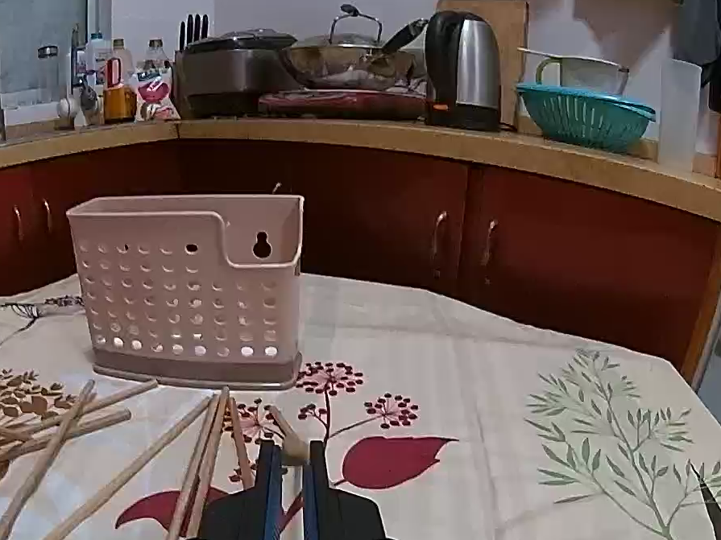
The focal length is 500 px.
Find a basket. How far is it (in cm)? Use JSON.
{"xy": [191, 285], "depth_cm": 36.9}
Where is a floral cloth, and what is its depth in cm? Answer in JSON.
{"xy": [517, 452], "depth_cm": 32.3}
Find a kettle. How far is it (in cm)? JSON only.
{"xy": [463, 71], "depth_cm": 74.8}
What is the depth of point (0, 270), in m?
0.862
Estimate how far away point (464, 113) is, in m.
0.781
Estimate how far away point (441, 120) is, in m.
0.805
